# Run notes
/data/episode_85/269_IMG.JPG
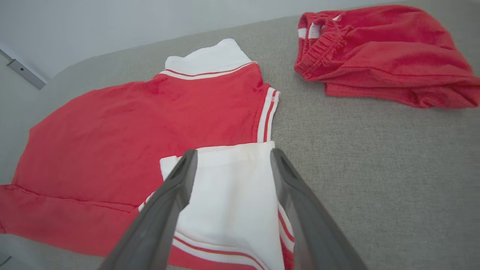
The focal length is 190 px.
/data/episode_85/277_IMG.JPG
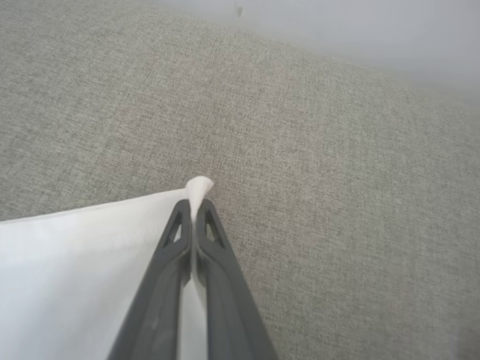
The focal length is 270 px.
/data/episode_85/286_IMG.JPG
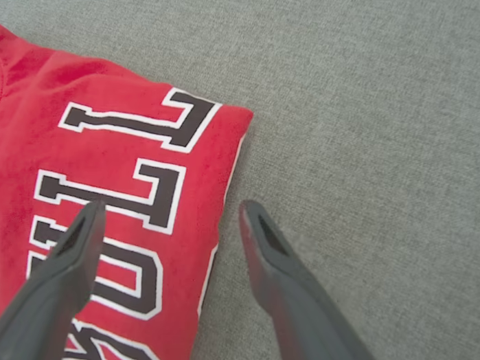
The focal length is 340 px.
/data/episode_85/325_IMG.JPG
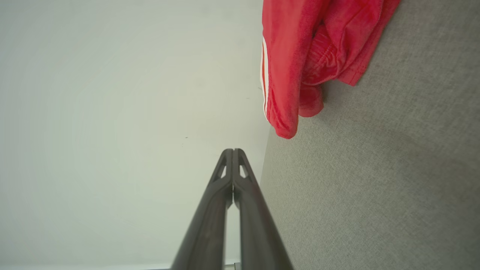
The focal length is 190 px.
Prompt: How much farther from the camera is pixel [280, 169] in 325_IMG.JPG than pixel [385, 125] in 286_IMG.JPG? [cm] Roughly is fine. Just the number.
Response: 20

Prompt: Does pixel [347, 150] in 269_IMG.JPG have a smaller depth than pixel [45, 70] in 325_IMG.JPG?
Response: yes

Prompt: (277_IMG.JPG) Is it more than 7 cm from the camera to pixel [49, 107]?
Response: yes

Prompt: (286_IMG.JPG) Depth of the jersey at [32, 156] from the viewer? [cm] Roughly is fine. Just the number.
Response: 13

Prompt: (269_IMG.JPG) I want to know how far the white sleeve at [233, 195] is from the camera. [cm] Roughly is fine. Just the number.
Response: 17

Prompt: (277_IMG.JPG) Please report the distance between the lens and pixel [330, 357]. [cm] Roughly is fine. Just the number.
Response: 11

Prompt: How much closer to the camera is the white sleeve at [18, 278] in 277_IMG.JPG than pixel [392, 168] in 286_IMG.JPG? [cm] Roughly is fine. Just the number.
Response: 6

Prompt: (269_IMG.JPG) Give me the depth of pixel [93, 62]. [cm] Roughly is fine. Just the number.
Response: 47

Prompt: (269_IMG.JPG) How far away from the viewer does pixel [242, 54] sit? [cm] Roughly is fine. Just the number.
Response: 29

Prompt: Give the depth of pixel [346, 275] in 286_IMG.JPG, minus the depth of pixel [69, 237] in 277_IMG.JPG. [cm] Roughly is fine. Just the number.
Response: 4

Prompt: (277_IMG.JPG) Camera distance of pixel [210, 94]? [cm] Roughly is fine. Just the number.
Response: 14

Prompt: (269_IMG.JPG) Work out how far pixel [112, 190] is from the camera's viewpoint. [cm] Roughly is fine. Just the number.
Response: 21

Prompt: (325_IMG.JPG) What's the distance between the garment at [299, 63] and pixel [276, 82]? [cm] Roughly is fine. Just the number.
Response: 3

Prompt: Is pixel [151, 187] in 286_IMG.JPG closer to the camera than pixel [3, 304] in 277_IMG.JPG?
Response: no

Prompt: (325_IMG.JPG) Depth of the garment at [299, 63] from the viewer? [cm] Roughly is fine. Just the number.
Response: 14

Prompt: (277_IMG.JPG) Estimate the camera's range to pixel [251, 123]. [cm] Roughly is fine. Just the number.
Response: 14

